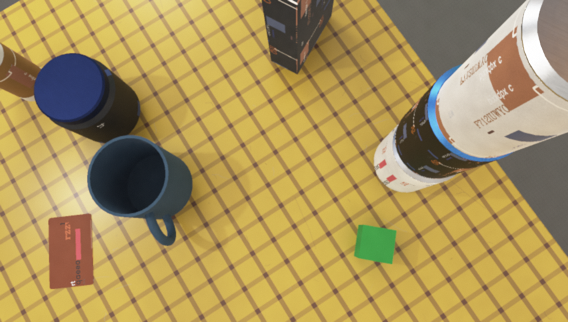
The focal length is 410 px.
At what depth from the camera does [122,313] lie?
0.49m

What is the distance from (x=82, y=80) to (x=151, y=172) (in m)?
0.13

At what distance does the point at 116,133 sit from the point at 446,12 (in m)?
1.06

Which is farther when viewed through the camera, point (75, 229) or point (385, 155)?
point (75, 229)

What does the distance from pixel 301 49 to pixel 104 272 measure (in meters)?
0.36

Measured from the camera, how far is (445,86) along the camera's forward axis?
0.28 meters

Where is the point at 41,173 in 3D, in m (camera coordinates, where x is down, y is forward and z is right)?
(0.016, 0.522, -0.307)

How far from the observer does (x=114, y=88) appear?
1.487 ft

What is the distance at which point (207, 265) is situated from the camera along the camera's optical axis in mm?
496

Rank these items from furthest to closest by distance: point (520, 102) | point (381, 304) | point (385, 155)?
point (381, 304)
point (385, 155)
point (520, 102)

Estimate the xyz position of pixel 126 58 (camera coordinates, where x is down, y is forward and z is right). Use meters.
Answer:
(-0.135, 0.543, -0.208)

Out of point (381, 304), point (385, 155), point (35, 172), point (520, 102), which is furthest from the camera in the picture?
point (35, 172)

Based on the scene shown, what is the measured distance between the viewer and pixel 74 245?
0.51 metres

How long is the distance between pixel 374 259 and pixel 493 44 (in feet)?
0.98

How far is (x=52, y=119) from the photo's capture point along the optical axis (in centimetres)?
43.1

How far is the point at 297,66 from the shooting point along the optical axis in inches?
19.91

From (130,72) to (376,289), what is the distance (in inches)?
16.25

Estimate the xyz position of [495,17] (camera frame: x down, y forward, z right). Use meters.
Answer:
(-0.415, 1.194, 0.614)

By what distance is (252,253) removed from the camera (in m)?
0.50

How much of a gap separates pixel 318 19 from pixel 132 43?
25.1 centimetres

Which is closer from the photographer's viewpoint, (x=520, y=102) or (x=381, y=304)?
(x=520, y=102)

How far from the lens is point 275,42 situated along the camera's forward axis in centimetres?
47.1

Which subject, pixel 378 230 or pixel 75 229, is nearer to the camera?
pixel 378 230
